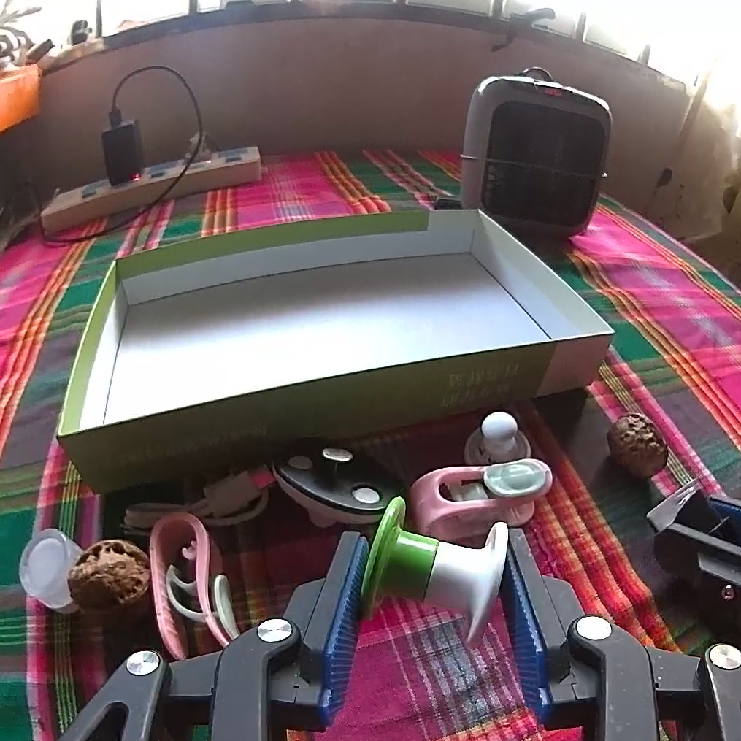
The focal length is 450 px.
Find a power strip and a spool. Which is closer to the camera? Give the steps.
Power strip: pixel (231, 167), depth ≈ 37.3 cm
Spool: pixel (458, 579), depth ≈ 10.2 cm
Compare the depths: 10.2 < 37.3
Answer: spool
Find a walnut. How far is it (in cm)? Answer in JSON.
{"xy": [636, 441], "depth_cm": 17.6}
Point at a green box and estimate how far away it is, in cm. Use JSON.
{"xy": [218, 349], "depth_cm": 21.1}
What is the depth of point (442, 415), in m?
0.193
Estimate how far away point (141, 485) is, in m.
0.153
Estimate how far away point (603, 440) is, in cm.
20.3
